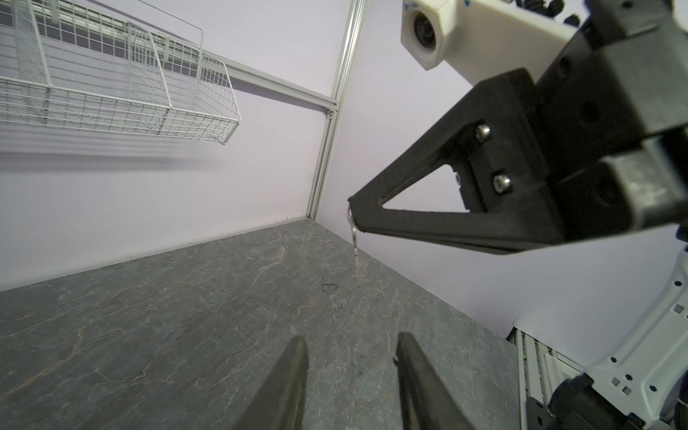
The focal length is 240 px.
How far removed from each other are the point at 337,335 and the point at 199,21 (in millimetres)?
609

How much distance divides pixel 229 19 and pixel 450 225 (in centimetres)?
61.4

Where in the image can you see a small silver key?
[354,240]

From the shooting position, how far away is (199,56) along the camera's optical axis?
1.487 feet

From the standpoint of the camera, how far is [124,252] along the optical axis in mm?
492

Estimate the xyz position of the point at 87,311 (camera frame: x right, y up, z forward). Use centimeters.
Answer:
(-39.9, -14.3, 36.9)

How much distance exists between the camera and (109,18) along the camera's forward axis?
352 mm

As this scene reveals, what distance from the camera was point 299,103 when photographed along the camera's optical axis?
73.2 cm

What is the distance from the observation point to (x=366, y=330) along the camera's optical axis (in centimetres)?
48.9

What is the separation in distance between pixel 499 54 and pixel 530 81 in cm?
3.1

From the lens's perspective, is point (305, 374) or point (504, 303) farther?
point (504, 303)

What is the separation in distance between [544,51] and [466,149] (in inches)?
1.78

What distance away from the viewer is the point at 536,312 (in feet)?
2.014

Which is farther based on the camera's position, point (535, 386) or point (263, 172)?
point (263, 172)

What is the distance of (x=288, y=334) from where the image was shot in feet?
1.418

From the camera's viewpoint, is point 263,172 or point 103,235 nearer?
point 103,235

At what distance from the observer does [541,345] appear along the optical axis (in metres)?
0.601

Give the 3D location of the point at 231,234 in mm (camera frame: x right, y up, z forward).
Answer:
(-322, -58, 666)
